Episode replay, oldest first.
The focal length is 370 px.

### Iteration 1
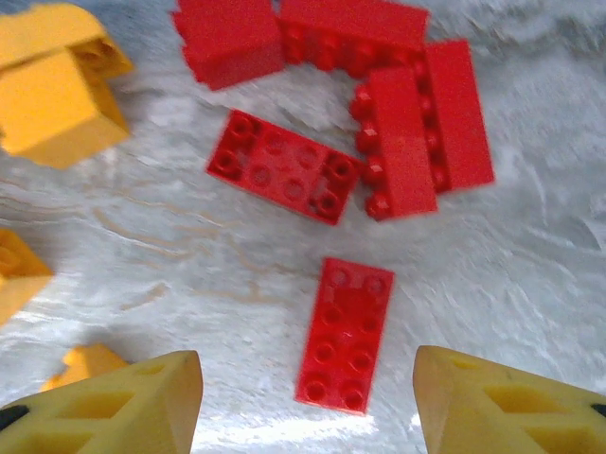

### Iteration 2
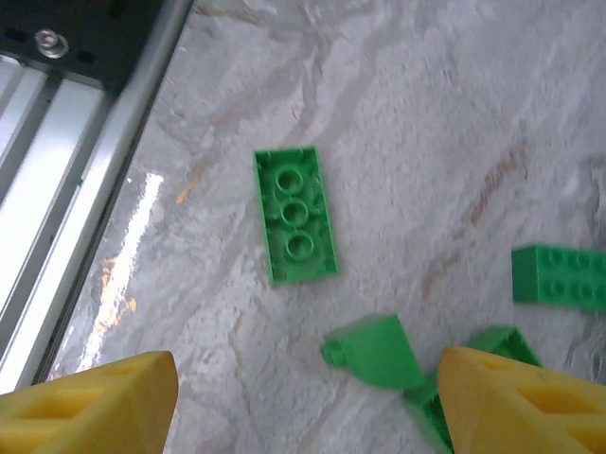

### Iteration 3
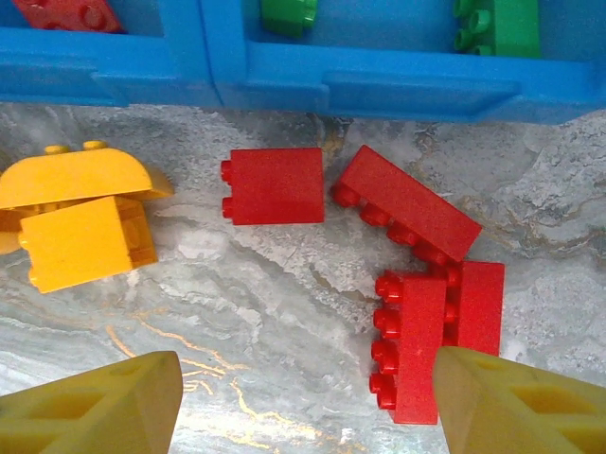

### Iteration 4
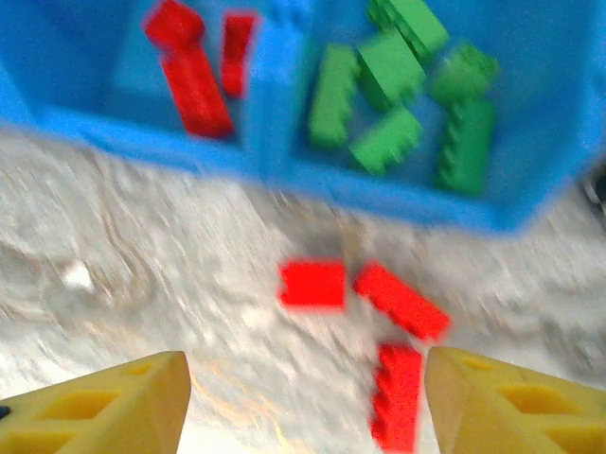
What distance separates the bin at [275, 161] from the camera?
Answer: 20.6 centimeters.
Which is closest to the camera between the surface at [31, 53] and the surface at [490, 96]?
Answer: The surface at [31, 53].
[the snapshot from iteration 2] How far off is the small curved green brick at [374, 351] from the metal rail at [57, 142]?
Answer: 18.4 centimeters.
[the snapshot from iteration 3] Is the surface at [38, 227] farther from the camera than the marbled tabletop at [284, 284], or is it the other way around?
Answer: The marbled tabletop at [284, 284].
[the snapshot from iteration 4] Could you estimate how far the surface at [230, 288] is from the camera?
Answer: 26.4 centimeters.
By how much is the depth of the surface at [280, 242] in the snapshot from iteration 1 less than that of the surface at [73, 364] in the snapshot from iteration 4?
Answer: 7.8 centimeters.
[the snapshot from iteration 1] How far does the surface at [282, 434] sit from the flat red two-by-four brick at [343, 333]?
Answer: 6.0 centimeters.
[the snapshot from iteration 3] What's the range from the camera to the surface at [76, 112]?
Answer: 17.9 centimeters.
